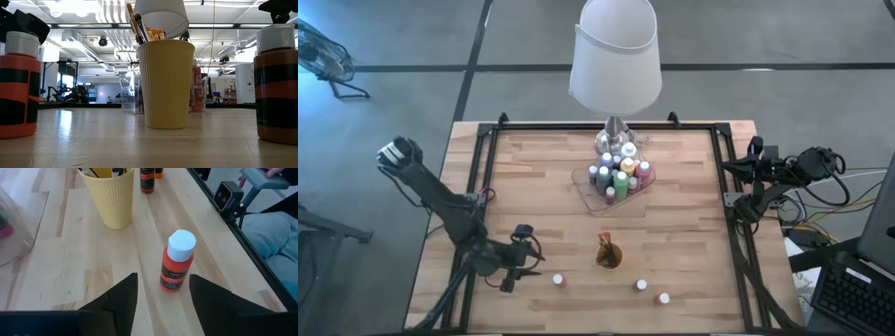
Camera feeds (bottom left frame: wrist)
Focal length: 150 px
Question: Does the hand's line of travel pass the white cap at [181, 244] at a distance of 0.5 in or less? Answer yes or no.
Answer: no

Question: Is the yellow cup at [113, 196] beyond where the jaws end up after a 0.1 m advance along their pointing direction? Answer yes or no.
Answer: yes

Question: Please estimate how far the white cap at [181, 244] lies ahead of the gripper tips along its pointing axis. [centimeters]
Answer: About 4.3 cm along the axis.

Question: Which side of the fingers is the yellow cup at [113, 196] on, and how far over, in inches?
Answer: It's 2.6 in to the left.

